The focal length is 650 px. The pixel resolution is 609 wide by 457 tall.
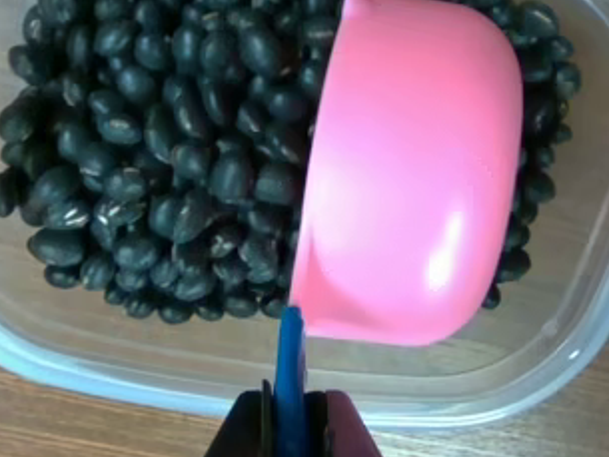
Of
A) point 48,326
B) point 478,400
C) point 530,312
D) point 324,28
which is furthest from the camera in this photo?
point 530,312

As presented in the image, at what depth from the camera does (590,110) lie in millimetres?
217

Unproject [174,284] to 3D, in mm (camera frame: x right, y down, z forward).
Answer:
(-30, 13, 153)

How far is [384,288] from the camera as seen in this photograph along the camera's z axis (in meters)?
0.13

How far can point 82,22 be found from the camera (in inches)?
5.56

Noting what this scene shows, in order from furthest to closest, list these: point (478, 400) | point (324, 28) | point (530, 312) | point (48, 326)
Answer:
point (530, 312) > point (48, 326) > point (478, 400) > point (324, 28)

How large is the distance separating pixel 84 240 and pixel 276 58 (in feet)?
0.20

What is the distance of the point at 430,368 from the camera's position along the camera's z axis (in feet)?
0.81

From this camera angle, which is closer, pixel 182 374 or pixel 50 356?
pixel 50 356

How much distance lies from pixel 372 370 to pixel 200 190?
125 millimetres

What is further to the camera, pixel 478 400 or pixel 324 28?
pixel 478 400

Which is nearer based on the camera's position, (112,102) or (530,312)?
(112,102)

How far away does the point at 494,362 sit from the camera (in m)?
0.25

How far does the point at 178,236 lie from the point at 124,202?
0.01 meters

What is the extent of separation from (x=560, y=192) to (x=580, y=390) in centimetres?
8.6

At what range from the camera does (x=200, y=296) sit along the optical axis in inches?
6.09

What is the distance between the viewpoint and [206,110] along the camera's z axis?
0.464 feet

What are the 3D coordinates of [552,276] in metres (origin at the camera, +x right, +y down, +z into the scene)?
(0.091, 0.017, 0.240)

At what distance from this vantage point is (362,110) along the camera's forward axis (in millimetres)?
119

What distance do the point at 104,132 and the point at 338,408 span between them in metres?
0.09

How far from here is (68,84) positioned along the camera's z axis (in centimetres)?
14.2

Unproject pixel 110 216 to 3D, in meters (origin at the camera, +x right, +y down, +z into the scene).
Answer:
(-0.043, -0.003, 0.144)

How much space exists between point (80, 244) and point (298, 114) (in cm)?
5.8
